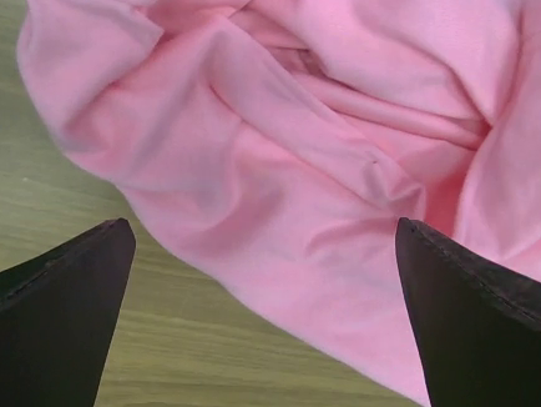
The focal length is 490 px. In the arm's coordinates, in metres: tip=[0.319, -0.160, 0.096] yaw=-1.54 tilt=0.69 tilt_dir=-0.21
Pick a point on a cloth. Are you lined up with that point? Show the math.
Cloth: pixel (294, 64)
Where the gripper would land, going straight down: (237, 175)
Error right in the picture ≈ 0.026 m
Error up in the picture ≈ 0.049 m
Picture right, in the arm's axes = (cos(yaw), sin(yaw)) = (cos(-1.54), sin(-1.54)) = (0.031, -1.000)
Picture up, in the arm's axes = (-sin(yaw), cos(yaw)) = (1.000, 0.031)
Move = error right * picture right + error up * picture up = 0.026 * (0.031, -1.000) + 0.049 * (1.000, 0.031) = (0.050, -0.024) m
New position = tip + move = (0.319, -0.160) + (0.050, -0.024) = (0.369, -0.184) m
Length of the move = sqrt(0.050^2 + (-0.024)^2) = 0.055 m
Lined up (within 0.02 m)? 0.055 >= 0.02, so no
